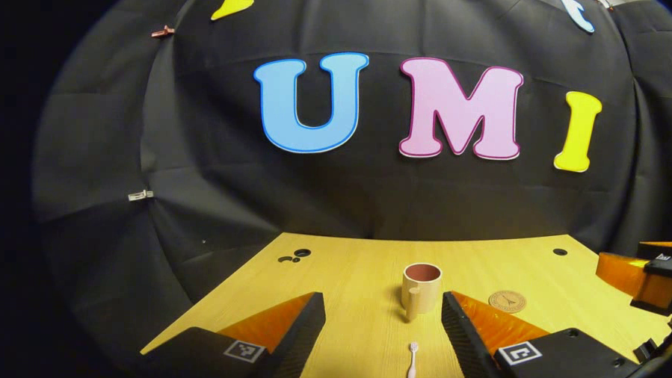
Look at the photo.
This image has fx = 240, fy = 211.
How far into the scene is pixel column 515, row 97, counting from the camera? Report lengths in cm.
47.8
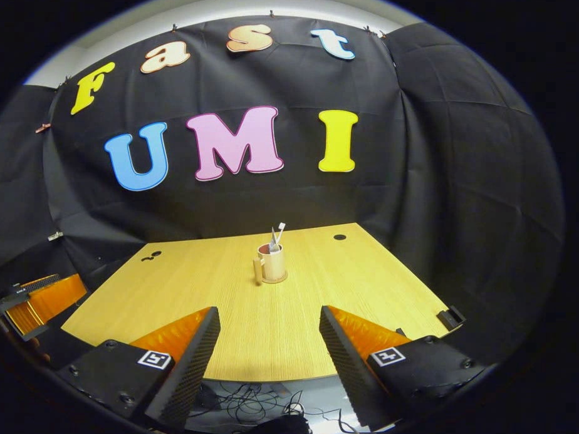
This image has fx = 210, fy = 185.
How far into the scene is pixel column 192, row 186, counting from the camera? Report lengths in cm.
78.3
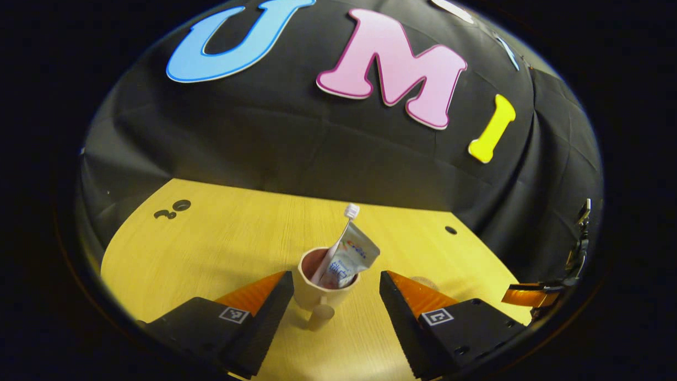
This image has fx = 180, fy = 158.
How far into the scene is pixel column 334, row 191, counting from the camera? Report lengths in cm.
49.8
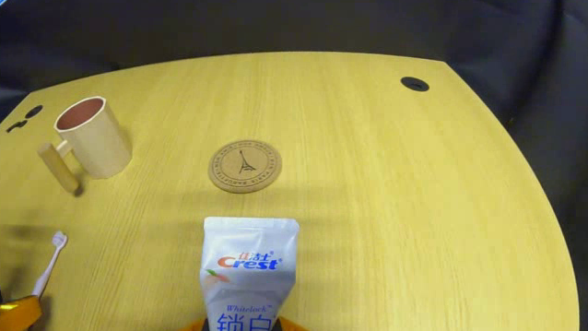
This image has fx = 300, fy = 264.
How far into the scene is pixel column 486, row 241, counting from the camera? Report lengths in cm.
28.5
